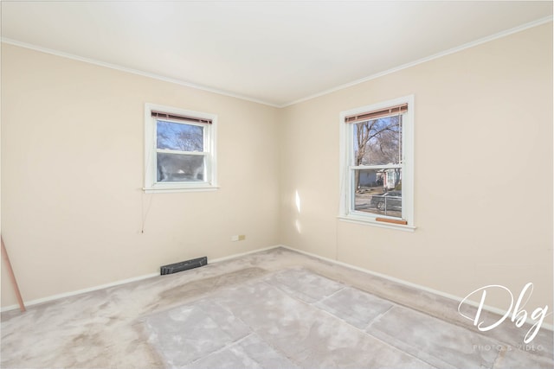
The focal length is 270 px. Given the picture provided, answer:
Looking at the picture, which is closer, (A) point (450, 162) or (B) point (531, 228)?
(B) point (531, 228)

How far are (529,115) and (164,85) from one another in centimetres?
380

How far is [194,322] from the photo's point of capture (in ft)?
7.32

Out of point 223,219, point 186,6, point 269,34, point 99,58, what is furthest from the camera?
point 223,219

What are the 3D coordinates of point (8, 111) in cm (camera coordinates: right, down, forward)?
(-250, -68, 247)

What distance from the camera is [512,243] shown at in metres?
2.32

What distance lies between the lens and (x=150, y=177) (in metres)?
3.29

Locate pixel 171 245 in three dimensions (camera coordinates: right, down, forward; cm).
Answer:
(-138, 81, 348)

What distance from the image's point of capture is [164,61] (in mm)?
2918

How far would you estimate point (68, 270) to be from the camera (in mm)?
2775

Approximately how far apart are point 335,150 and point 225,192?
68.3 inches

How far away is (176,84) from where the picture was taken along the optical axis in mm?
3480

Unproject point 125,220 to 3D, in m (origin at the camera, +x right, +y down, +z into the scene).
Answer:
(-1.78, 0.43, 3.12)

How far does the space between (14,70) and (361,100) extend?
3.68m

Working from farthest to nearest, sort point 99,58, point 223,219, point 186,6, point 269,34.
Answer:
point 223,219 → point 99,58 → point 269,34 → point 186,6

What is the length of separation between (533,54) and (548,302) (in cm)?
205

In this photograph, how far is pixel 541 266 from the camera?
2191mm

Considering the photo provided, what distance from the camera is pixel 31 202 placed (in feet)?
8.50

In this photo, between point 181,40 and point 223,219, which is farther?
point 223,219

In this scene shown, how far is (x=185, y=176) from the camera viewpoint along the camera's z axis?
3678 millimetres

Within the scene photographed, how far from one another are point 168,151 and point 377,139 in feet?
8.91

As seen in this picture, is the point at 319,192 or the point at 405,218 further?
the point at 319,192

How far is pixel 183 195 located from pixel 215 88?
1.58 meters
